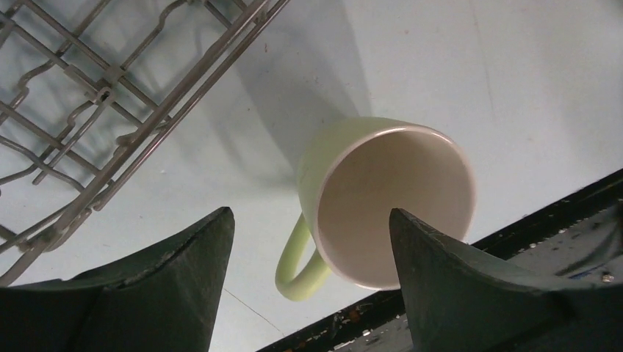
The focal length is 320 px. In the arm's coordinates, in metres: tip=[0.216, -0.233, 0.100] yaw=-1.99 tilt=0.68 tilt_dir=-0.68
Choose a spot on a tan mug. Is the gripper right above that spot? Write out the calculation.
Tan mug: at (381, 164)
Where the gripper would land: (308, 214)
Gap right in the picture ≈ 0.064 m
Gap up in the picture ≈ 0.008 m
Picture right, in the arm's axes = (cos(yaw), sin(yaw)) = (cos(-1.99), sin(-1.99)) = (-0.407, -0.913)
Picture up, in the arm's axes = (-sin(yaw), cos(yaw)) = (0.913, -0.407)
Move = gap right × picture right + gap up × picture up = 0.064 × (-0.407, -0.913) + 0.008 × (0.913, -0.407) = (-0.019, -0.062) m
Goal = tip + move = (0.216, -0.233) + (-0.019, -0.062) = (0.197, -0.295) m
Length of the move = √((-0.019)² + (-0.062)²) = 0.065 m
Lined up (within 0.02 m)? 0.065 ≥ 0.02, so no
